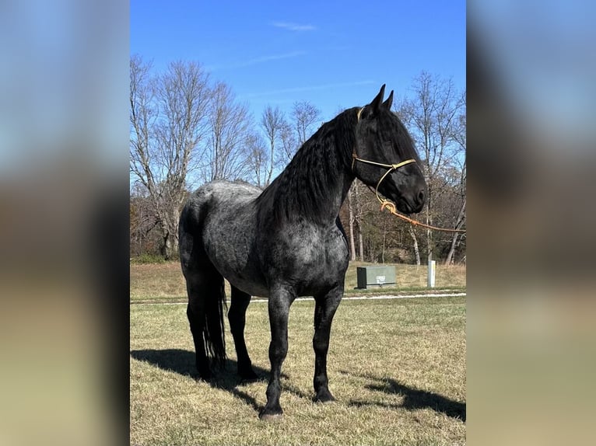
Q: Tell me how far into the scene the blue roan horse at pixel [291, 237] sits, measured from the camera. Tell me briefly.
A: The distance from the camera to the blue roan horse at pixel [291, 237] is 3.69 meters.
